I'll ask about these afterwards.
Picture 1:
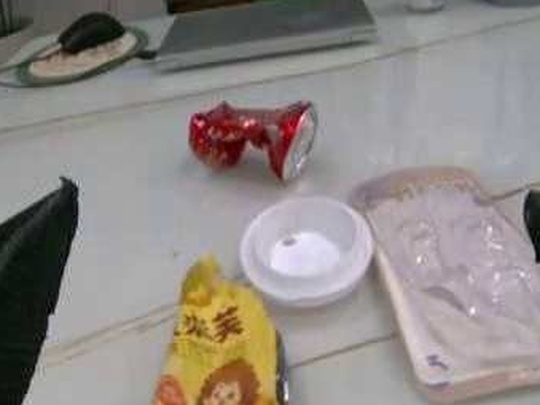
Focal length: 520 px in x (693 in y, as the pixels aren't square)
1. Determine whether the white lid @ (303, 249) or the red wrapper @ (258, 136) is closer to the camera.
the white lid
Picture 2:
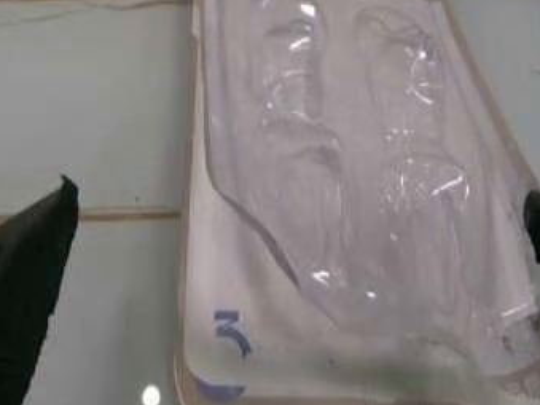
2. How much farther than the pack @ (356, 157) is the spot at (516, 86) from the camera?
1.1 inches
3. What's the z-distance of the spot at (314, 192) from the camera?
6.4 inches
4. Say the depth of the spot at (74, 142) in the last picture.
6.3 inches
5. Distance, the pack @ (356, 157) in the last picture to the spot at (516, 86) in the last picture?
2.9 inches
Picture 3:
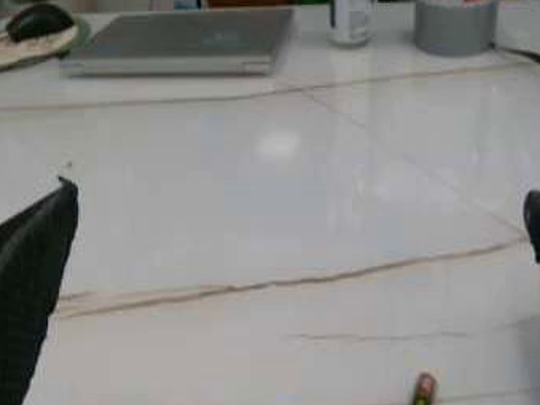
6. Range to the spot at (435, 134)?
20.2 inches
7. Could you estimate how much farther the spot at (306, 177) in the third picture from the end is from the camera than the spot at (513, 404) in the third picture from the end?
7.6 inches
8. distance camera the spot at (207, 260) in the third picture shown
15.9 inches
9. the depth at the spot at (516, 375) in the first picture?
11.5 inches
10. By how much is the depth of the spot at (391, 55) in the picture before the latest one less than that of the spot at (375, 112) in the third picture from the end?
13.8 inches
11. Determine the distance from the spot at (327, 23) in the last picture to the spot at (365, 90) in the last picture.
8.2 inches
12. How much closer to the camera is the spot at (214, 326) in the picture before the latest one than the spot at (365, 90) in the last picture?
18.2 inches
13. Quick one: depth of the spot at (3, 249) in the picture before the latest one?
3.5 inches
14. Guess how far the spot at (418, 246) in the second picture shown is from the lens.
6.3 inches
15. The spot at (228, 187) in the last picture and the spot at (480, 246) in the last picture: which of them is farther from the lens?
the spot at (228, 187) in the last picture
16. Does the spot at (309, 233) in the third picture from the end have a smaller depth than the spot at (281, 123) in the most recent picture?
yes
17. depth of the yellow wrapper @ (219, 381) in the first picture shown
11.2 inches
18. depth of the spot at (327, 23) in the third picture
30.7 inches
